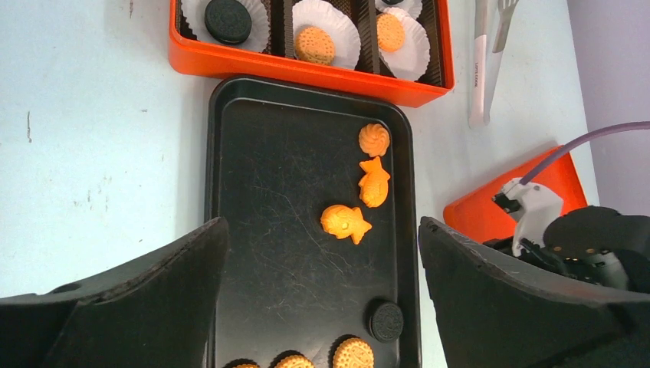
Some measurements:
[request] Splitting the photo into two halves along a vertical line through the gripper, is the dark cookie @ 228,22 found in the right or left part?
[reply] left
[request] Which way should the camera pan to bring the orange box @ 204,59 to the centre of the view, right or left?
[reply] left
[request] If the camera panned left, would the orange box @ 204,59's distance from the centre of the view grow?
[reply] no
